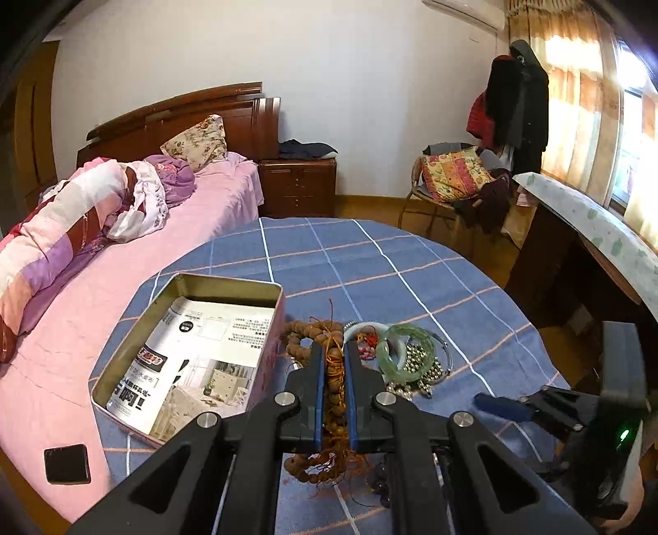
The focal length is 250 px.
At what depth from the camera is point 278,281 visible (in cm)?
35.0

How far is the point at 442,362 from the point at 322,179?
1586 mm

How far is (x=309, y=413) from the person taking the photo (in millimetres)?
76

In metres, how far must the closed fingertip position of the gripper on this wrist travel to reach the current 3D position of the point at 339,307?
0.188

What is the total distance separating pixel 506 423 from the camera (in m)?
0.182

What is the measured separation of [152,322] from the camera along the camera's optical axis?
9.20 inches

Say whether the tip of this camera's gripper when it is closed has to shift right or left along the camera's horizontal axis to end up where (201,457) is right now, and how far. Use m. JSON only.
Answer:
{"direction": "left", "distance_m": 0.034}

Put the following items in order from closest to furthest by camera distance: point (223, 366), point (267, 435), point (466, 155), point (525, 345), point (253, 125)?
1. point (267, 435)
2. point (223, 366)
3. point (525, 345)
4. point (466, 155)
5. point (253, 125)

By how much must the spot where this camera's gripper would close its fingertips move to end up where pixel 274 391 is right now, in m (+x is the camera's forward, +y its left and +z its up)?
(0.092, 0.053, -0.067)

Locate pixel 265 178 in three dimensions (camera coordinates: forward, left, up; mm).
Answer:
(1572, 446, 715)

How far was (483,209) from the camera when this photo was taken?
3.657 ft

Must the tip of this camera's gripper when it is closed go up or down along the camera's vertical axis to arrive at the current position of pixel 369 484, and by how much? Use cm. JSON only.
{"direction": "down", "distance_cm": 12.4}

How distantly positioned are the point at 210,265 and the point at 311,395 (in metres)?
0.336

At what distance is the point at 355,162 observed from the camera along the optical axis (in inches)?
76.54

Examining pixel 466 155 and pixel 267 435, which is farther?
pixel 466 155

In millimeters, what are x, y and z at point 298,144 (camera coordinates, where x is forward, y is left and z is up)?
(1718, 252, 1068)

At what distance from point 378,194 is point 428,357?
2.131 m

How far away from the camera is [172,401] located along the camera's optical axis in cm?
18.8

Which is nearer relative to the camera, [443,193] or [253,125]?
[443,193]

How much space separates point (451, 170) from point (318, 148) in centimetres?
95.5

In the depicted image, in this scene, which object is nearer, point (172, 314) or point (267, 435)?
point (267, 435)

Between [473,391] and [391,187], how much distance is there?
2.172 meters

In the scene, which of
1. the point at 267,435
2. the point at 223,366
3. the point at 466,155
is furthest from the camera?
the point at 466,155

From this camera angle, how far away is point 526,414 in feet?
0.459

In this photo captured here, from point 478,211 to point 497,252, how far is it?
0.810 meters

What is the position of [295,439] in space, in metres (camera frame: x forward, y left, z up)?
(0.066, 0.011, -0.047)

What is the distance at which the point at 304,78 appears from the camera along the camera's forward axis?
4.748 ft
